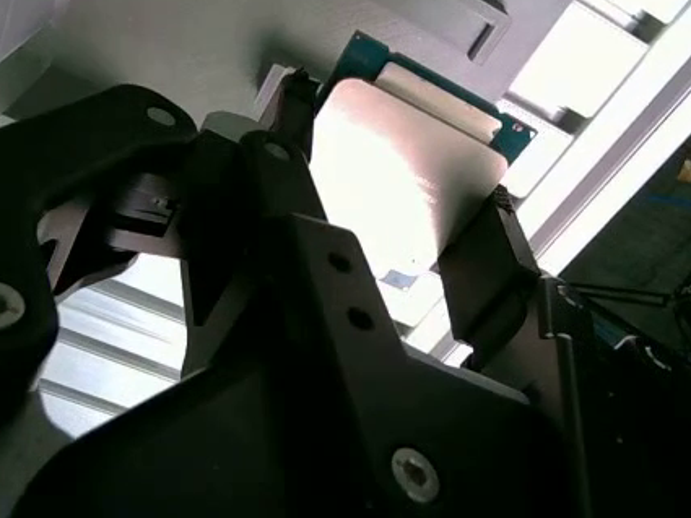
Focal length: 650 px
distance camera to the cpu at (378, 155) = 5.4 inches
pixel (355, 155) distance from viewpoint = 5.4 inches
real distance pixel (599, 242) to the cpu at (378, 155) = 49.2 inches
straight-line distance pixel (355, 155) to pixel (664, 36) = 5.4 inches
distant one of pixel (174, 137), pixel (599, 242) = pixel (599, 242)
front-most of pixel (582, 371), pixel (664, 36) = pixel (582, 371)
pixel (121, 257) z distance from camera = 4.2 inches
